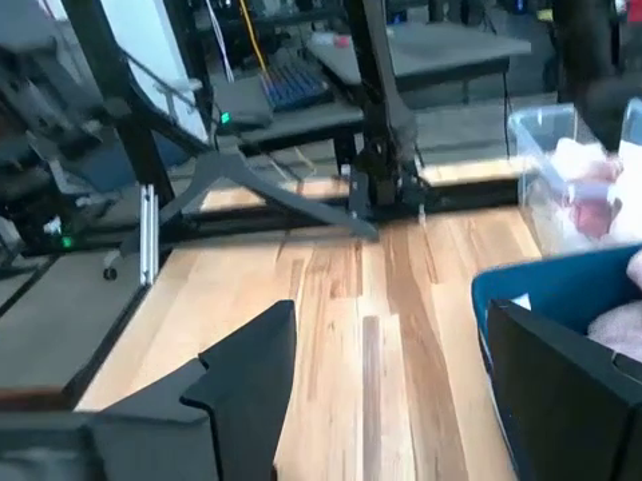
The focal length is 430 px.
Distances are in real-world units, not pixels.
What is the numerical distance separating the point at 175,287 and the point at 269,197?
0.19 meters

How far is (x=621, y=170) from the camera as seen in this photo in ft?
1.56

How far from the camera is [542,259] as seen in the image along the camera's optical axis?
35.9 centimetres

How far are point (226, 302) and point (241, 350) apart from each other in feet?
1.79

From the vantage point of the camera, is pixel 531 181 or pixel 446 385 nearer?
pixel 446 385

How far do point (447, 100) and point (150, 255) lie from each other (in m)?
3.41

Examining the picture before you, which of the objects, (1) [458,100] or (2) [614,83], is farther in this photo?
(1) [458,100]

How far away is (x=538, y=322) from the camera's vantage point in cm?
8.6

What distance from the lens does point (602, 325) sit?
346 millimetres

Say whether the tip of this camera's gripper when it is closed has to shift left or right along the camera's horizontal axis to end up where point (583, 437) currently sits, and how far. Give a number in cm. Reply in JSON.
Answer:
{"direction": "right", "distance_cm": 2.2}

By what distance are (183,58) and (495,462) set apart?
3.66 metres

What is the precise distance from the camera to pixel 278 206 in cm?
70.6

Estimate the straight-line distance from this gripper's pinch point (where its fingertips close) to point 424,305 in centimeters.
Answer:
43.9

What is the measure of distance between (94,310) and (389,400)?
200.6cm

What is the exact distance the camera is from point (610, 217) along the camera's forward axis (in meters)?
0.46

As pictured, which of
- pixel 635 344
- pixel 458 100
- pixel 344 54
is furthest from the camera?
pixel 458 100

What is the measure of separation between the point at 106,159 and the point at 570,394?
2.46 meters

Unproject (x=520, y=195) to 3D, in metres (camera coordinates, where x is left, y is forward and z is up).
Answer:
(-0.313, 0.652, 0.070)

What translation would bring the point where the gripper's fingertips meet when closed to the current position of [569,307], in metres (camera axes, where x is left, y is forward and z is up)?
(-0.202, 0.261, -0.042)

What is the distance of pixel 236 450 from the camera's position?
6.7 cm

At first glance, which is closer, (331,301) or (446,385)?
(446,385)

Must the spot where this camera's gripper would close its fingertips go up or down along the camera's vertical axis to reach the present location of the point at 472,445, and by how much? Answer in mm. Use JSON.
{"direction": "down", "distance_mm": 161}

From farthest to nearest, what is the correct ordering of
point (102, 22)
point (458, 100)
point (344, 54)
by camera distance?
point (458, 100) → point (344, 54) → point (102, 22)

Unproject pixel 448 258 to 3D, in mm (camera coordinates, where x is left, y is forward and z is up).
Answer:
(-180, 597, -25)

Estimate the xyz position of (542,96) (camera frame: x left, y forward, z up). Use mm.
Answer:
(-1671, 3127, 1086)

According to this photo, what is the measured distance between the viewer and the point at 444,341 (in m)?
0.47

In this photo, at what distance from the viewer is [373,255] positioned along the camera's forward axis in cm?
63.5
